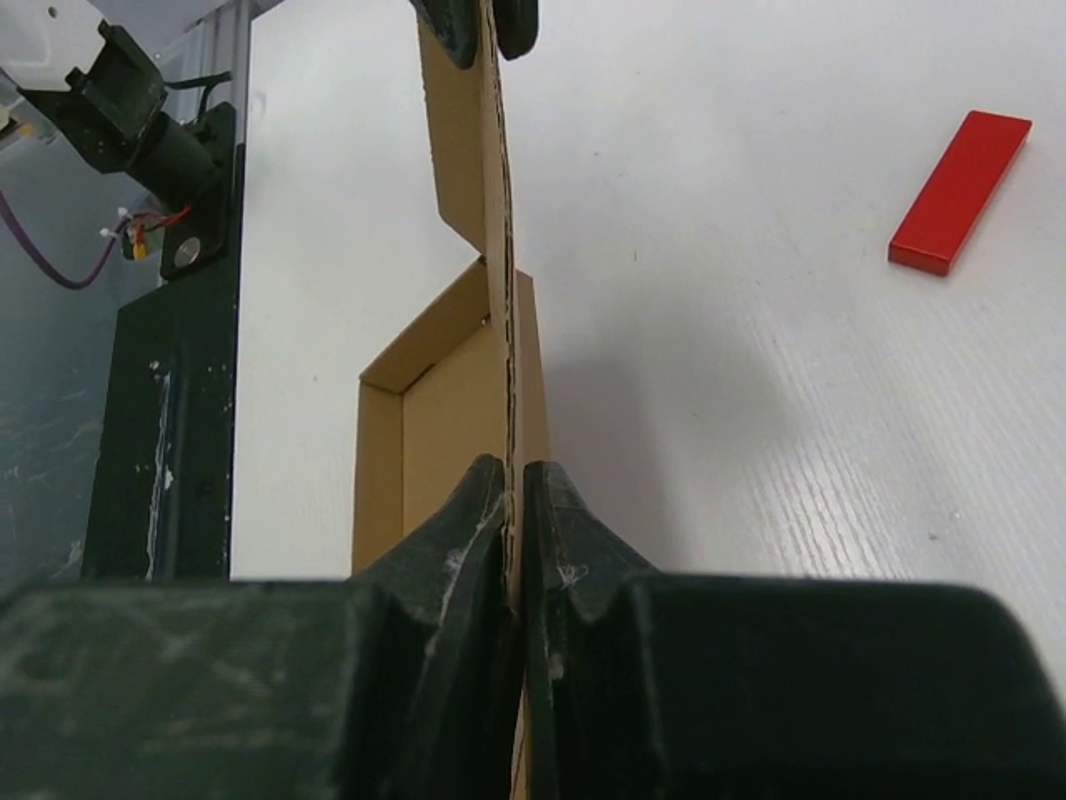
Input: gripper aperture needed for the small red block? Give it in mm.
Output: 30
Input: Estimate the physical length of the small red block from the picture. Give it in mm.
Output: 89
